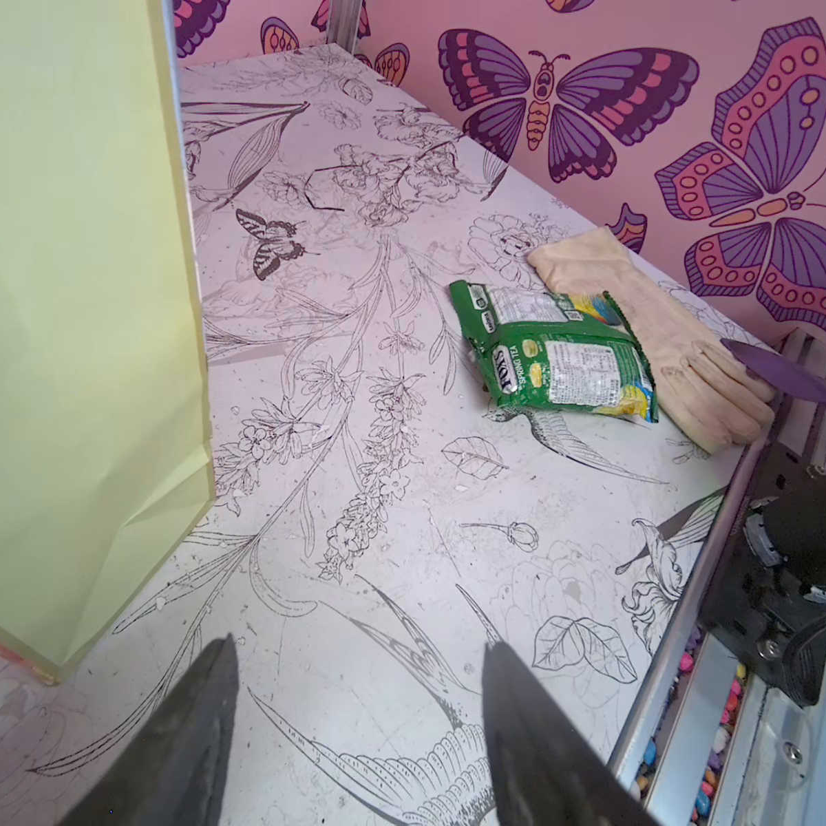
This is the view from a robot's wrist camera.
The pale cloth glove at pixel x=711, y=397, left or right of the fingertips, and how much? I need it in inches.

right 12.3

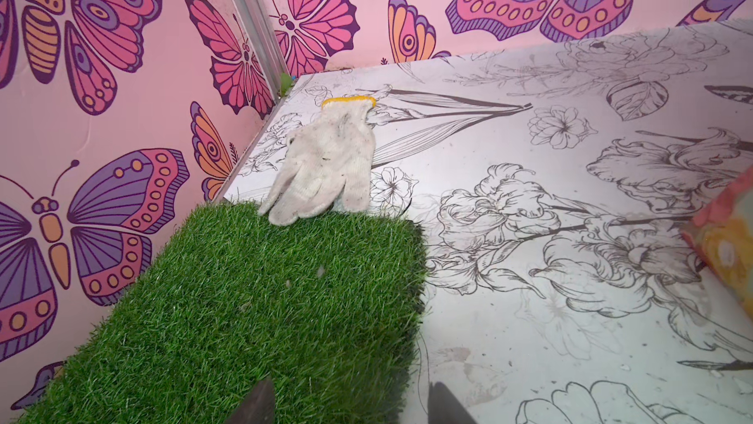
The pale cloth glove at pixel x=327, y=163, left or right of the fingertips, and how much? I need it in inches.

left 1.1

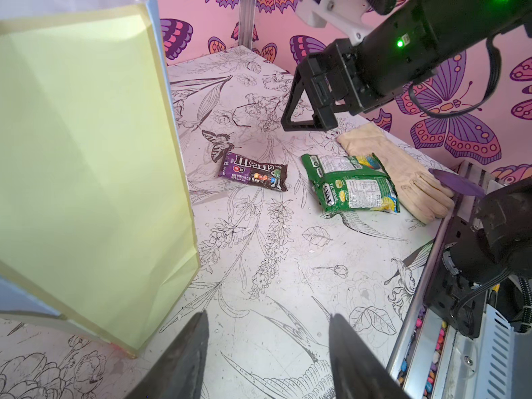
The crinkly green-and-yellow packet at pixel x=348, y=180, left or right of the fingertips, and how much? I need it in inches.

right 5.5

